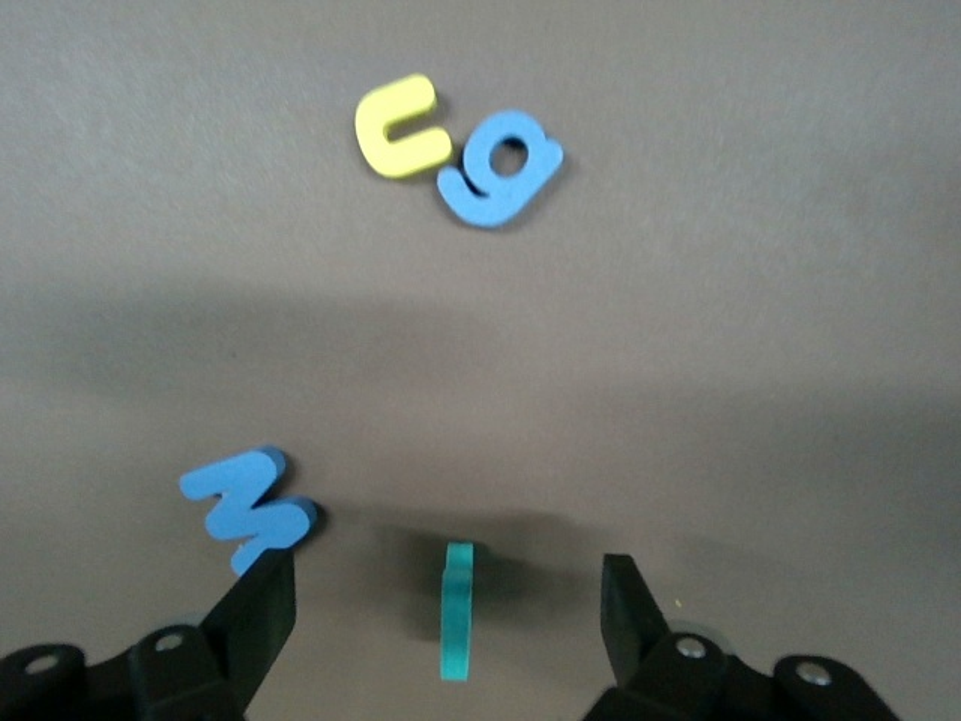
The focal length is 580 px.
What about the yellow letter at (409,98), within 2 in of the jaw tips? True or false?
False.
